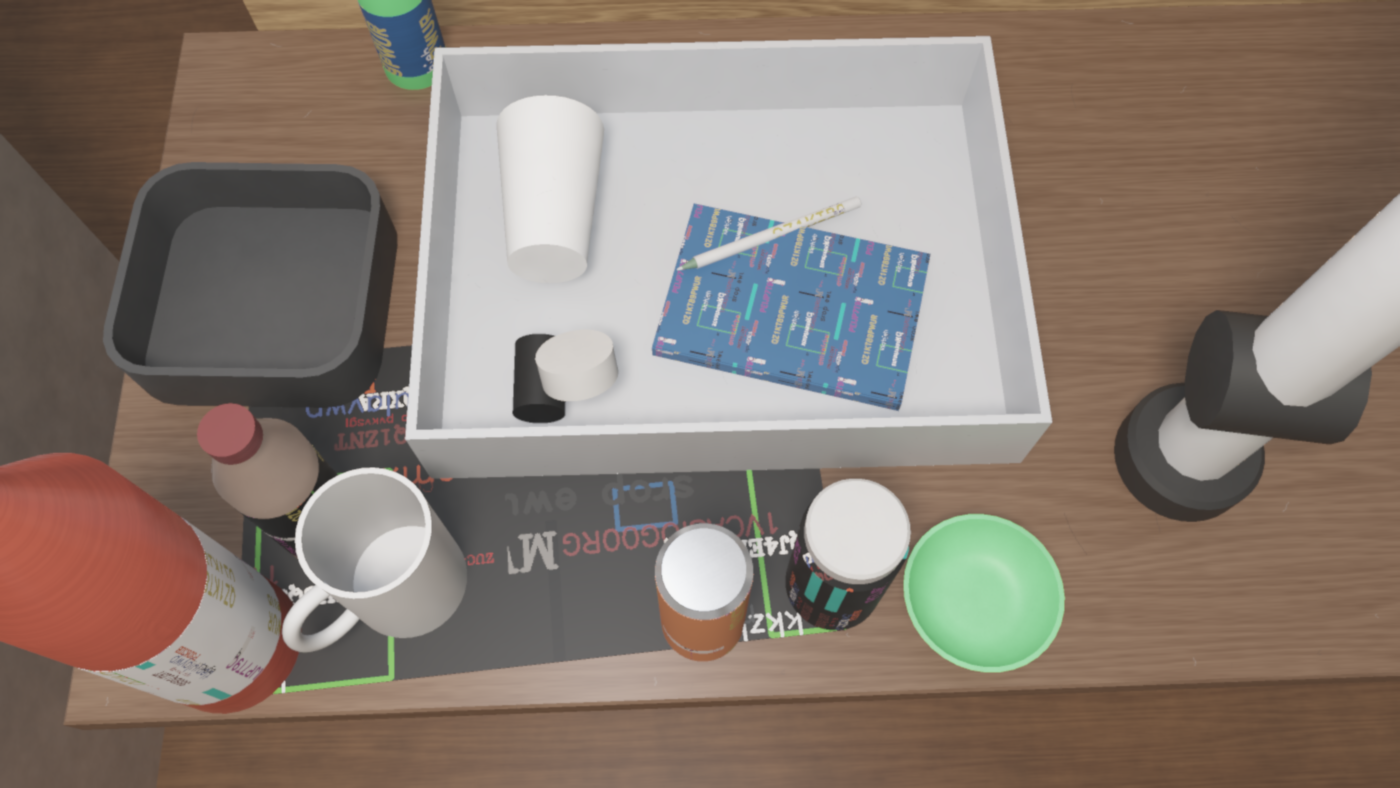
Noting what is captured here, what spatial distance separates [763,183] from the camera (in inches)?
34.13

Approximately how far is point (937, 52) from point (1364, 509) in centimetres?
43.0

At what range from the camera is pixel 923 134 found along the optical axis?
2.903 ft

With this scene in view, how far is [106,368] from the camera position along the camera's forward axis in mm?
1238

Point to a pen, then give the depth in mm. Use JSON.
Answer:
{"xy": [772, 233], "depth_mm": 830}

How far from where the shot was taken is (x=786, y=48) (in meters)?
0.828

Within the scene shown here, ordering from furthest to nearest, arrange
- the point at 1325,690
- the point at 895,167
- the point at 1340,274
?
1. the point at 1325,690
2. the point at 895,167
3. the point at 1340,274

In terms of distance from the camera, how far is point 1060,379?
80.9 centimetres

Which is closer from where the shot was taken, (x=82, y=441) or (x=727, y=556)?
(x=727, y=556)

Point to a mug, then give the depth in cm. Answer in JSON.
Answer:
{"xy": [370, 553], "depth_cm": 75.3}

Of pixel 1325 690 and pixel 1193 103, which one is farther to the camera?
pixel 1325 690

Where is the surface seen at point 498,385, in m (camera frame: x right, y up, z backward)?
(-0.140, 0.006, -0.801)

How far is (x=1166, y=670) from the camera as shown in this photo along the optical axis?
73.1 centimetres

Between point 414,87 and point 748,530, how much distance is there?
17.35 inches

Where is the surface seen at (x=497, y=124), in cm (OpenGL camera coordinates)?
(-14.5, 19.3, -82.5)

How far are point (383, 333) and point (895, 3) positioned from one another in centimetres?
61.9

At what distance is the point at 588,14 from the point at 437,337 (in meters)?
0.481

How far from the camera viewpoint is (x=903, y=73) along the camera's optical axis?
858 millimetres

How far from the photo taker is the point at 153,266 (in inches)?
32.21
